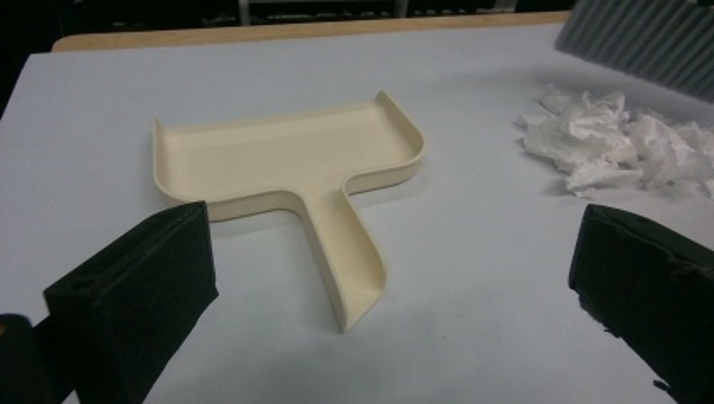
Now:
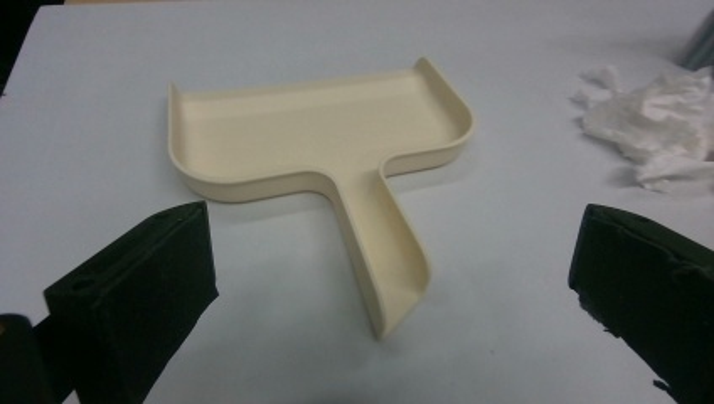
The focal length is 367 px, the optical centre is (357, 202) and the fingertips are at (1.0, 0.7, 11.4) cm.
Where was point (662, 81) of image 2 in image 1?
[583, 105]
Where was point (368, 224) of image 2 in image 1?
[334, 235]
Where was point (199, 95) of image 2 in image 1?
[181, 129]
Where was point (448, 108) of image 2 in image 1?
[404, 133]
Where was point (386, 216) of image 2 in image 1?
[349, 227]
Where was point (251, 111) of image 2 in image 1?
[229, 142]
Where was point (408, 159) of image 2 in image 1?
[368, 177]
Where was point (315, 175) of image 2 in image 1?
[286, 194]
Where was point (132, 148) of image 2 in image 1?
[118, 177]
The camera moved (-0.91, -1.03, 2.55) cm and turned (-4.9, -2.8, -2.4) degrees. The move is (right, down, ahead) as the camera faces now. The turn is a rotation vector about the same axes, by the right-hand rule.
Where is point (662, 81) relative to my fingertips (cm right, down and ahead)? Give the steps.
Same point in image 1: (583, 105)
Lens distortion: small
With the camera's turn undone = (583, 105) rotated by (4.9, 2.8, 2.4) degrees = (620, 77)
Disparity in x = 620 − 662 = -42 px
Pixels from centre = 620 − 357 = 263 px
Depth = (focal length × move right − pixels from centre × move ahead) / disparity = (367 × (-0.91) − 263 × 2.55) / (-42) = (-333.97 − 670.65) / (-42) = -1004.62 / (-42) = 23.9 cm
Right of the camera ≈ 20.1 cm
Down from the camera ≈ -7.9 cm
From the fingertips = (right, down, depth) − fingertips = (20.1, -7.9, 23.9) − (1.0, 0.7, 11.4) = (19.1, -8.6, 12.5) cm
If I closed now, would that point be between the fingertips? no
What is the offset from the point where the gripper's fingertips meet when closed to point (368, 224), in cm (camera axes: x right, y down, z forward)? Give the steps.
Same point in image 1: (334, 235)
Lens distortion: small
With the camera's turn undone = (334, 235) rotated by (4.9, 2.8, 2.4) degrees = (351, 203)
Disparity in y = 203 − 224 = -21 px
Pixels from centre = 203 − 202 = 1 px
Depth = (focal length × move down − pixels from centre × move ahead) / disparity = (367 × (-1.03) − 1 × 2.55) / (-21) = (-378.01 − 2.55) / (-21) = -380.56 / (-21) = 18.1 cm
Right of the camera = (x − centre x) × depth / focal length = (368 − 357) × 18.1 / 367 = 0.5 cm
Down from the camera = (y − centre y) × depth / focal length = (224 − 202) × 18.1 / 367 = 1.1 cm
From the fingertips = (right, down, depth) − fingertips = (0.5, 1.1, 18.1) − (1.0, 0.7, 11.4) = (-0.5, 0.4, 6.7) cm
If I closed now, would that point be between the fingertips? no
